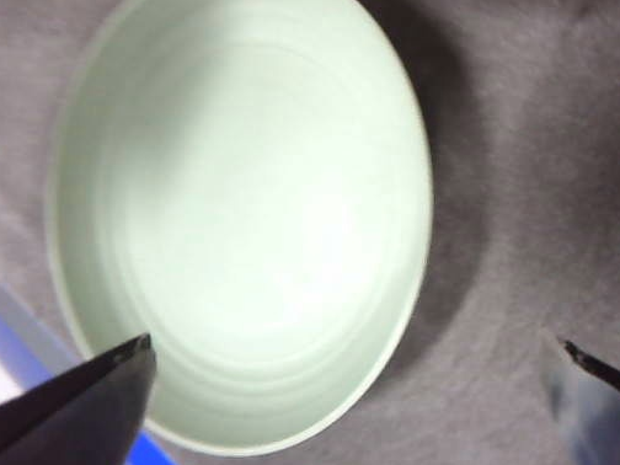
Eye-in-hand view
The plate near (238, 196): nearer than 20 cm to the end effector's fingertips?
yes
